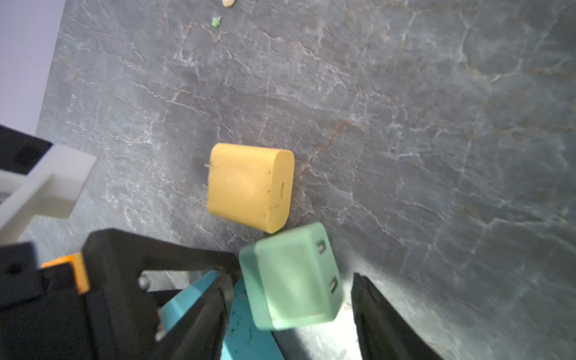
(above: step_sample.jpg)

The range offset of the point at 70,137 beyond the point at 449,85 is 14 centimeters.
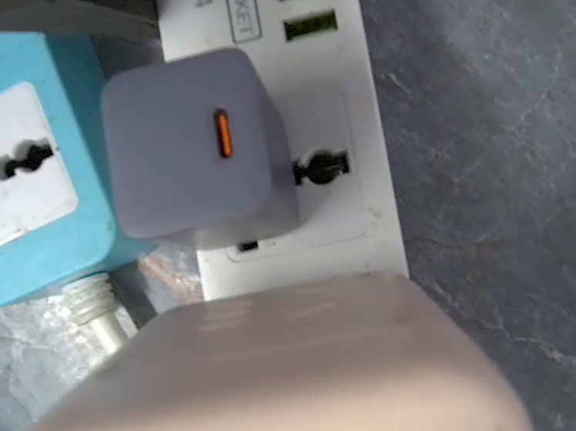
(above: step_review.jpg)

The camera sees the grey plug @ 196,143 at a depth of 10 centimeters.
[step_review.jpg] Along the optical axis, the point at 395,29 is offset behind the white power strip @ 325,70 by 2 centimeters.
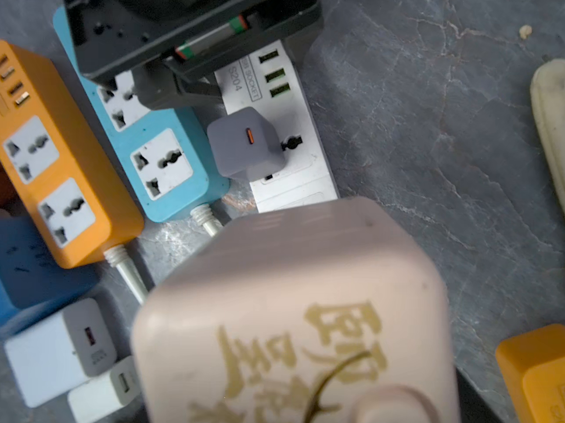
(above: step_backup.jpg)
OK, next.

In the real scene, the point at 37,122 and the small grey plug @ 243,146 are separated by 16 centimeters, point to point.
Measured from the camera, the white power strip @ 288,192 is 18 centimeters away.
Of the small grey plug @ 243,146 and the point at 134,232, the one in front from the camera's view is the small grey plug @ 243,146.
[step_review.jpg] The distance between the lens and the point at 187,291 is 16 centimeters.
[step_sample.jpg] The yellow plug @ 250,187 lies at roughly 10 centimeters from the camera.
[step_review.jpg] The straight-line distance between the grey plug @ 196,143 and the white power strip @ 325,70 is 5 centimeters.
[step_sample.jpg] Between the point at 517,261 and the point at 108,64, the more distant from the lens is the point at 108,64.
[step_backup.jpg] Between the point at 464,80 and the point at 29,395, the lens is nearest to the point at 464,80.
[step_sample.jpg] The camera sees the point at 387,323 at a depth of 6 centimeters.
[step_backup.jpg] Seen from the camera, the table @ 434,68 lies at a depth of 18 centimeters.
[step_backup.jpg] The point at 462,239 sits 19 centimeters from the camera.
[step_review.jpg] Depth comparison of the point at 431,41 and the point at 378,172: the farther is the point at 431,41.
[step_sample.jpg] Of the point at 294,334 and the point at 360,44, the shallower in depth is the point at 360,44.
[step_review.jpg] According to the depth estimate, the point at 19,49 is 13 centimeters from the camera.
